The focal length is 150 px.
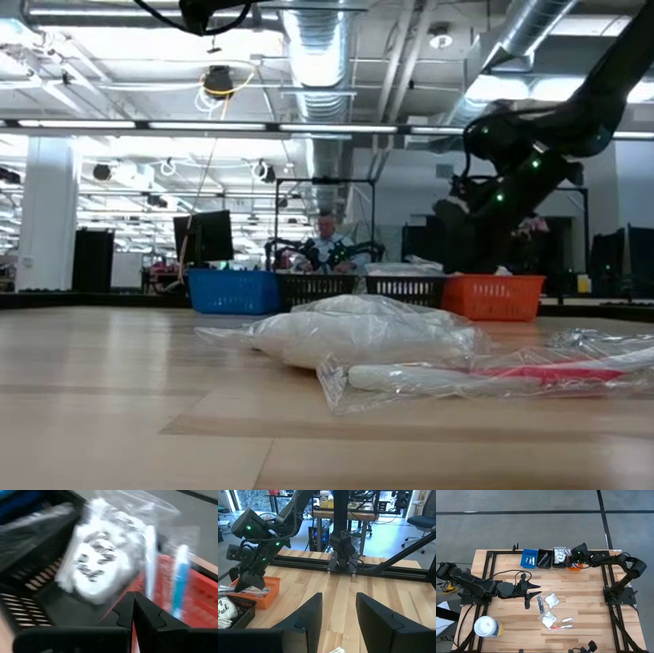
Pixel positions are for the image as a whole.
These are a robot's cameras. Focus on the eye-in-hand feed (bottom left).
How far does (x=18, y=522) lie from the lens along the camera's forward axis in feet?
0.743

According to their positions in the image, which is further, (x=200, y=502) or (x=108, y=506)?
(x=200, y=502)

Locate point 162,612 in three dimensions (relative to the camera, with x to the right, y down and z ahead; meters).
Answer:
(0.026, 0.020, 0.069)

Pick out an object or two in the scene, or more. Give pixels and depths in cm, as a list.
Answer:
- white sachet (94,562): 14.6 cm

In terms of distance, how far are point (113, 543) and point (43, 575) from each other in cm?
10.2

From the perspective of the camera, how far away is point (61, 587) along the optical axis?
0.575ft

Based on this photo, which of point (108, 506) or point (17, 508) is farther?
point (17, 508)

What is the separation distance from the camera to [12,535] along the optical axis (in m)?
0.224

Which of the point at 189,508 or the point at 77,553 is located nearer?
the point at 77,553

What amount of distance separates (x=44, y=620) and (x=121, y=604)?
121 mm

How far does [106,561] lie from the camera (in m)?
0.139

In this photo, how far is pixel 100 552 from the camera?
14.5 cm

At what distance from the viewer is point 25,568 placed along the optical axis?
0.168 meters

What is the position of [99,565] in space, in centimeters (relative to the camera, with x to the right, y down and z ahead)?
(-0.9, -0.5, 14.2)

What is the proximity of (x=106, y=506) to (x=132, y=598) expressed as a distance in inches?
4.29

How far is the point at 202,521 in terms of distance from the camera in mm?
1292

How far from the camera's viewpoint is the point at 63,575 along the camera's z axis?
0.174 m

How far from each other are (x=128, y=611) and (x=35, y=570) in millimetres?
143
